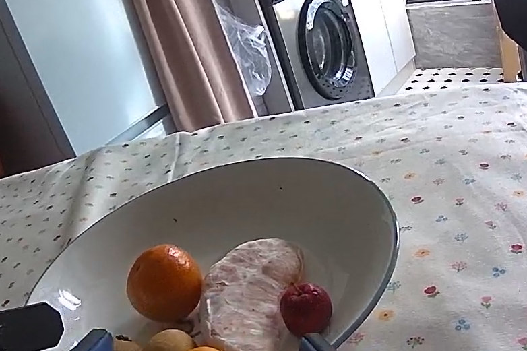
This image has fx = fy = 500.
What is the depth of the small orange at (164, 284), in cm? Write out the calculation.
True size ≈ 3.9 cm
Edges: (148, 318), (182, 249)
Size in pixels = √((182 - 148)² + (318 - 249)²) = 77 px
Depth = focal length × true size / size in pixels = 500 × 3.9 / 77 = 25.3 cm
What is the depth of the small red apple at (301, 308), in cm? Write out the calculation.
True size ≈ 2.3 cm
Edges: (281, 314), (331, 302)
Size in pixels = √((331 - 281)² + (314 - 302)²) = 51 px
Depth = focal length × true size / size in pixels = 500 × 2.3 / 51 = 22.5 cm
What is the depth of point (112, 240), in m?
0.321
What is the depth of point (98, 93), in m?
1.131
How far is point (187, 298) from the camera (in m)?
0.245
